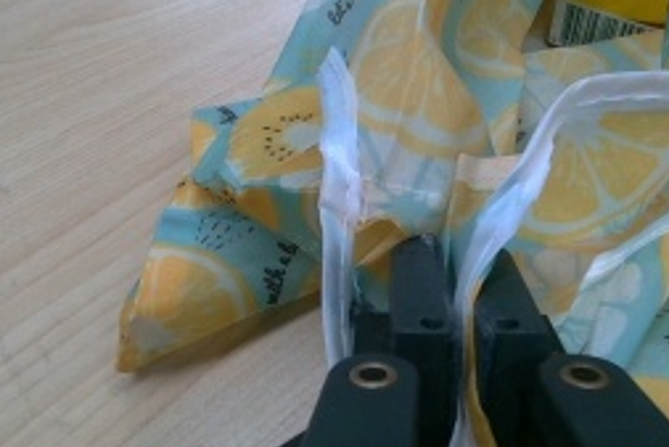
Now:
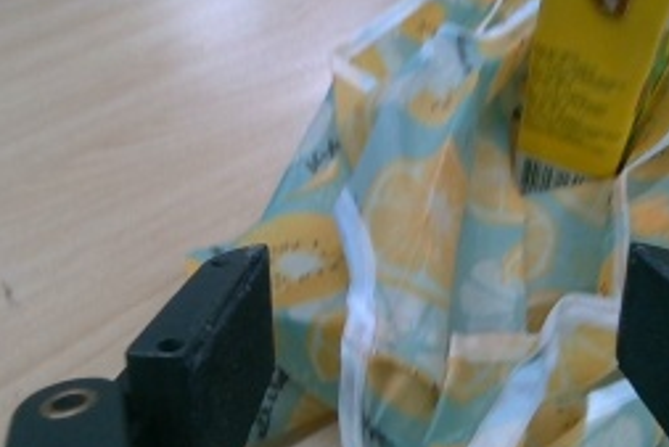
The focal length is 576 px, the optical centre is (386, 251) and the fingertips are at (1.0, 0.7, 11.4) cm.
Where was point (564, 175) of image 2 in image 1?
[611, 24]
